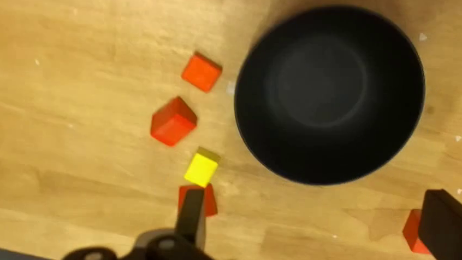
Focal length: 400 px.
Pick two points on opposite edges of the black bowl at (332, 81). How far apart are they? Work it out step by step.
Real span ≈ 17.0 cm
Opposite edges: (243, 139), (416, 52)
Span in pixels = √((416 − 243)² + (139 − 52)²) = 194 px
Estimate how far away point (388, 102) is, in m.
0.401
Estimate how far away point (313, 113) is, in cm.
43.2
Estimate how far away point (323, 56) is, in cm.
40.5
